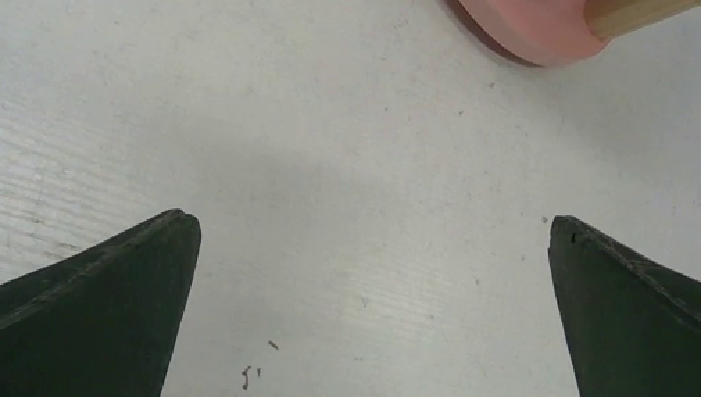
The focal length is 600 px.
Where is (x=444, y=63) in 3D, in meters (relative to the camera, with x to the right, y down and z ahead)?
(0.053, -0.075, 0.326)

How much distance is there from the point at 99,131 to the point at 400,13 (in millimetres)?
165

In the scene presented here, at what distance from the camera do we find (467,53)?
33.6 centimetres

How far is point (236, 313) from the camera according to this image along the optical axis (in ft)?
0.79

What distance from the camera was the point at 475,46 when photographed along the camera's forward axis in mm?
341

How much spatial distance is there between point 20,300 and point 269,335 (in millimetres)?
161

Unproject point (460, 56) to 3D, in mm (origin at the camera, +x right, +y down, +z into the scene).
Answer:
(63, -81, 333)

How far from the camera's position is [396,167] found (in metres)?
0.30

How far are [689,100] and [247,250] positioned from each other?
41.5 centimetres

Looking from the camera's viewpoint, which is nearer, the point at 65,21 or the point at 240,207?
the point at 65,21

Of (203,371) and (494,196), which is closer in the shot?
(203,371)

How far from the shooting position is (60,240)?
0.21 meters

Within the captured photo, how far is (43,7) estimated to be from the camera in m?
0.22

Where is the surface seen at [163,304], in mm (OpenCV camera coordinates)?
(-40, 23, 134)

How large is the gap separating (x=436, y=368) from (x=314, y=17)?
17.8cm

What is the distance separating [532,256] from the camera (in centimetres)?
34.3

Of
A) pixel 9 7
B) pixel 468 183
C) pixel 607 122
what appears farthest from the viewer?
pixel 607 122

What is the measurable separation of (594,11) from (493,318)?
198mm

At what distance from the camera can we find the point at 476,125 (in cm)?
33.3

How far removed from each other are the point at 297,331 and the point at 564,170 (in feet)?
0.69

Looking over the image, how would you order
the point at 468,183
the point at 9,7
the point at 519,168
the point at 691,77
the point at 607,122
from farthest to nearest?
the point at 691,77
the point at 607,122
the point at 519,168
the point at 468,183
the point at 9,7

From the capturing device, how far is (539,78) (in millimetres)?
371

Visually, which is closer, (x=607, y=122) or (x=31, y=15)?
(x=31, y=15)
